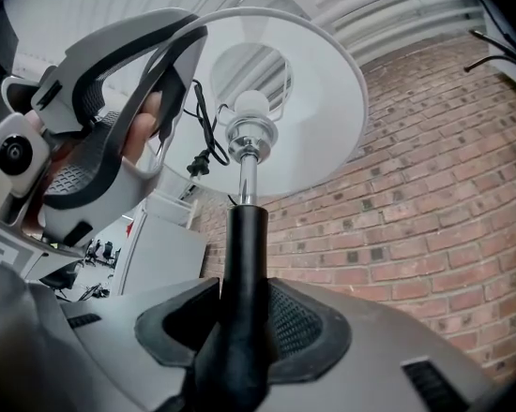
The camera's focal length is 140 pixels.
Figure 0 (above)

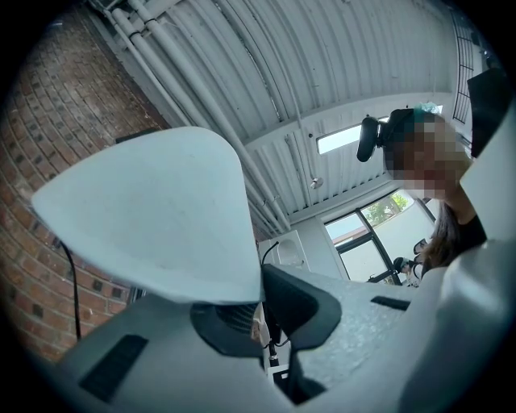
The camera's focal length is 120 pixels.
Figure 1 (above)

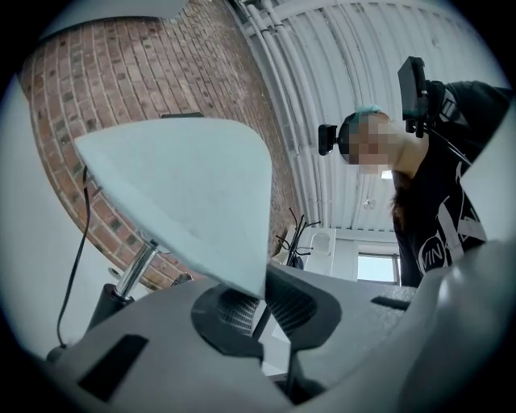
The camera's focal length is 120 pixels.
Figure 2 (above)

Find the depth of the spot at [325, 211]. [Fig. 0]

From the lens, the spot at [325, 211] is about 0.560m away.

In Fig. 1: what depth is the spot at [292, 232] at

The depth of the spot at [292, 232] is 1.188m.

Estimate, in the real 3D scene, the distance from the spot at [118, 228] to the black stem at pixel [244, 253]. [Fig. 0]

Measured in 3D, the distance from the spot at [118, 228] to the black stem at pixel [244, 253] is 6.343m.

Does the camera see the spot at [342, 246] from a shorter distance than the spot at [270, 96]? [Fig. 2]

No.

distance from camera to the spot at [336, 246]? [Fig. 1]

Looking through the camera, the spot at [336, 246] is about 2.216m away.

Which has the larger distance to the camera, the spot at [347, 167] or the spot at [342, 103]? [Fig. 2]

When the spot at [347, 167] and the spot at [342, 103] are compared by camera distance, the farther is the spot at [347, 167].

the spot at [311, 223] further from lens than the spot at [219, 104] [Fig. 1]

Yes.

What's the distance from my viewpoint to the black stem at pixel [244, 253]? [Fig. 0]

The distance from the camera to the black stem at pixel [244, 253] is 0.096m.

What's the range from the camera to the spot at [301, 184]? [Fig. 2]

The depth of the spot at [301, 184] is 1.753m.

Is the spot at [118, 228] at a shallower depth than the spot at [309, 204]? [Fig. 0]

No.

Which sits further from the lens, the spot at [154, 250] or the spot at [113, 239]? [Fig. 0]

Out of the spot at [113, 239] and the spot at [154, 250], the one further from the camera is the spot at [113, 239].

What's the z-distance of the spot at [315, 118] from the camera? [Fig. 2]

From the lens, the spot at [315, 118] is about 1.099m away.

